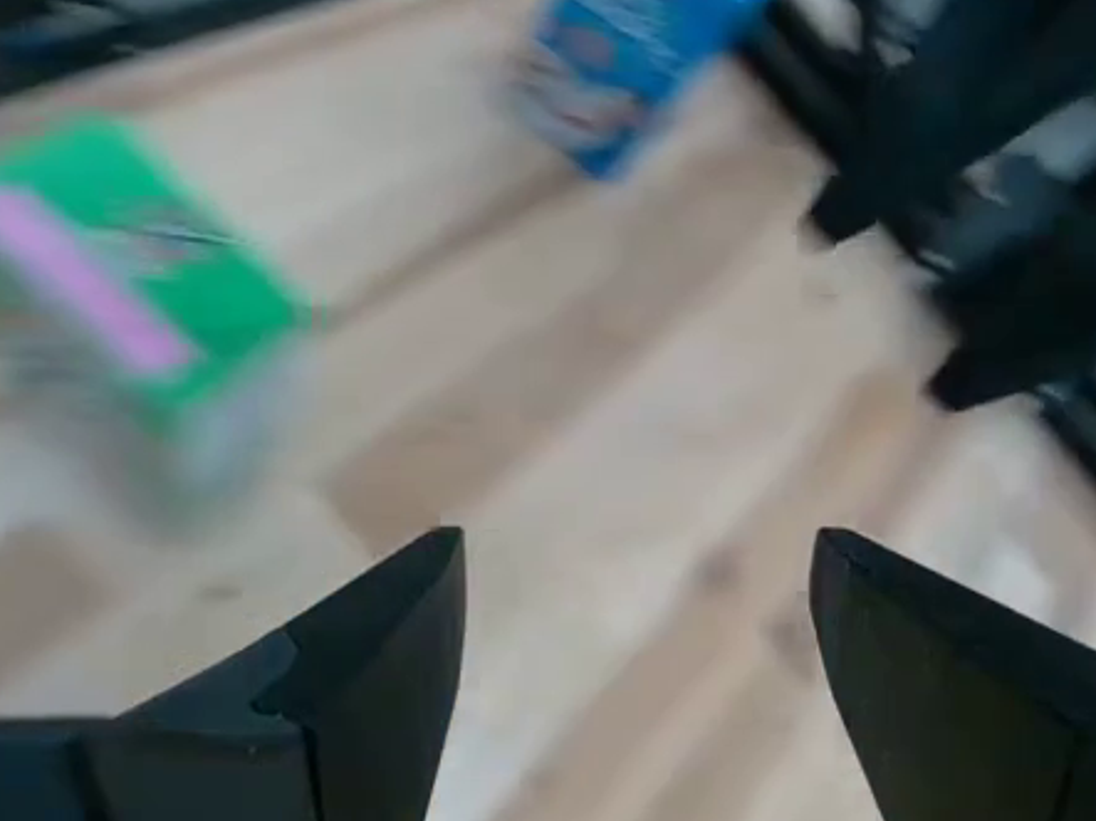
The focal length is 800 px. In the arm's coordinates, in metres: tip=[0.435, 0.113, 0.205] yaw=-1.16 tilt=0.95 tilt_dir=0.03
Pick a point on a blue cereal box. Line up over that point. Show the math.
Blue cereal box: pixel (627, 35)
Spot straight below the gripper: (320, 742)
Error right in the picture ≈ 0.070 m
Error up in the picture ≈ 0.293 m
Picture right, in the arm's axes = (cos(yaw), sin(yaw)) = (cos(-1.16), sin(-1.16)) = (0.399, -0.917)
Picture up, in the arm's axes = (-sin(yaw), cos(yaw)) = (0.917, 0.399)
Move = error right × picture right + error up × picture up = 0.070 × (0.399, -0.917) + 0.293 × (0.917, 0.399) = (0.297, 0.053) m
Target = tip + move = (0.435, 0.113) + (0.297, 0.053) = (0.732, 0.166) m
Distance to move = √(0.297² + 0.053²) = 0.302 m
Lined up before the move (within 0.02 m)? 0.302 ≥ 0.02, so no
